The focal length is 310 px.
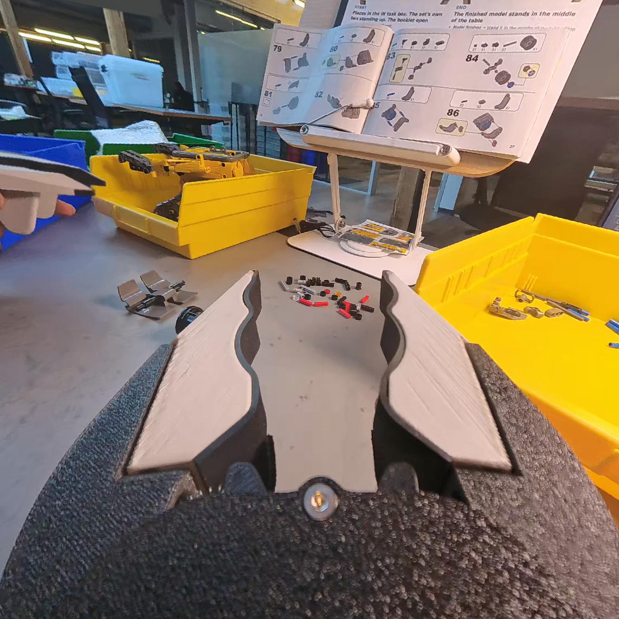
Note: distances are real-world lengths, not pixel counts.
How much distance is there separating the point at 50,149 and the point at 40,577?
61.6 cm

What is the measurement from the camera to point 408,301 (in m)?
0.11

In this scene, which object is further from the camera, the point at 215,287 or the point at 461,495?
the point at 215,287

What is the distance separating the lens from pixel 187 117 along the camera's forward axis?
2963mm

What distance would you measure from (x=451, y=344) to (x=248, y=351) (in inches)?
2.50

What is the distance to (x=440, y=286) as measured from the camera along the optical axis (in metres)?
0.25

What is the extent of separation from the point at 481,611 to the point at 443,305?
0.25 m

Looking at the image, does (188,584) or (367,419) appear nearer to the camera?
(188,584)

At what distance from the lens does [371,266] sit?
442 millimetres

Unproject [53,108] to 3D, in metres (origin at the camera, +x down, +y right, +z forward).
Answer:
(-2.375, -2.989, 3.719)

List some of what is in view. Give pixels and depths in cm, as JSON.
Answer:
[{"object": "open booklet", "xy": [393, 76], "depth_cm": 36.1}, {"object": "worktop", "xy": [57, 353], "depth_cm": 26.0}, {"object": "bin", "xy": [211, 207], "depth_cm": 40.9}, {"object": "book stand", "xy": [377, 143], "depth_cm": 36.2}]

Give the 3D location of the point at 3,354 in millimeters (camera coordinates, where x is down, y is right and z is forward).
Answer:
(35, -240, 255)

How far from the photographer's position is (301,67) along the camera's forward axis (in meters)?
0.42

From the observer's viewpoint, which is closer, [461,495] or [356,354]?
[461,495]

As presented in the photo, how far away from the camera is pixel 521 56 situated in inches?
11.88

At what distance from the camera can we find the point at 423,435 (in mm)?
65

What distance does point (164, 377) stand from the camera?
82mm
